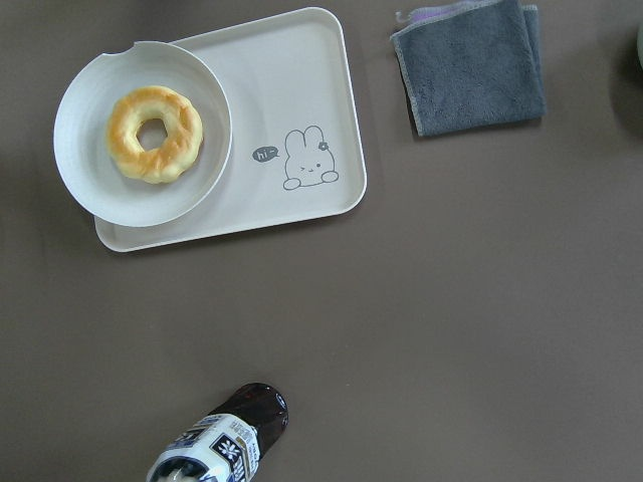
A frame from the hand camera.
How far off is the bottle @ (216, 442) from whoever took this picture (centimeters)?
Roughly 34.2 cm from the viewpoint.

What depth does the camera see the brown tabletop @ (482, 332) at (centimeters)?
It's roughly 45.1 cm from the lens.

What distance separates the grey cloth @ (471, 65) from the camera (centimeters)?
45.7 cm or so.

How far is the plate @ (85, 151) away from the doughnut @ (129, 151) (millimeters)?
I get 69 mm.

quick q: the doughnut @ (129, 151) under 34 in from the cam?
Yes.

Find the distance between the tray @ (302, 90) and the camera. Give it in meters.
0.494 m from the camera.

